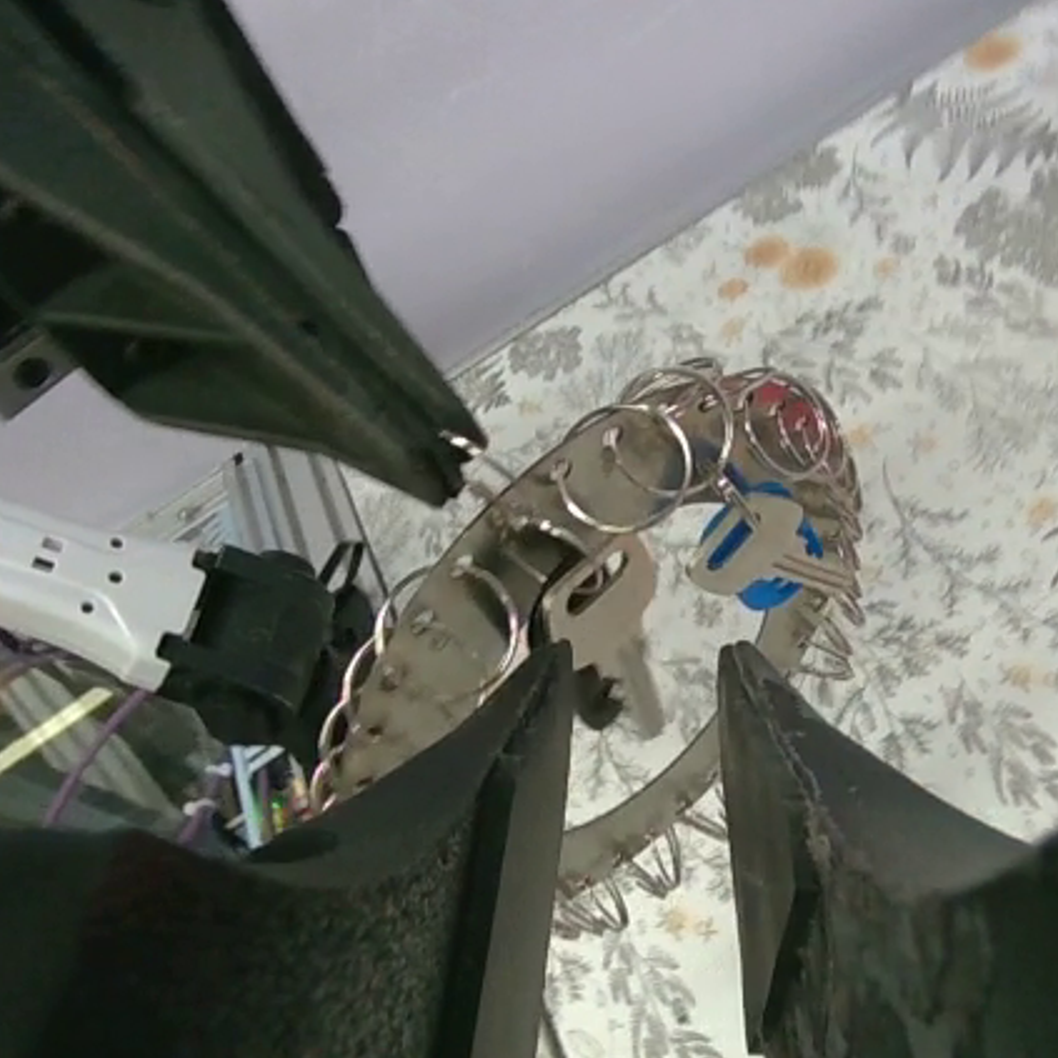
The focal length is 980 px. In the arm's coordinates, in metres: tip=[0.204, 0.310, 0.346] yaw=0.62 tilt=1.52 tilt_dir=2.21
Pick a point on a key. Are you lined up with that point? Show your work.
Key: at (774, 551)
Where the gripper would land if lowered vertically: (930, 1039)
Error right in the picture ≈ 0.016 m, ignoring height (the point only appears left of the landing spot because of the viewpoint)
Error up in the picture ≈ 0.031 m
Picture right, in the arm's axes = (cos(yaw), sin(yaw)) = (cos(0.62), sin(0.62)) = (0.814, 0.581)
Picture up, in the arm's axes = (-sin(yaw), cos(yaw)) = (-0.581, 0.814)
Move = error right × picture right + error up × picture up = 0.016 × (0.814, 0.581) + 0.031 × (-0.581, 0.814) = (-0.005, 0.035) m
Target = tip + move = (0.204, 0.310) + (-0.005, 0.035) = (0.199, 0.345) m
Length of the move = √((-0.005)² + 0.035²) = 0.035 m
Lined up (within 0.02 m)? 0.035 ≥ 0.02, so no
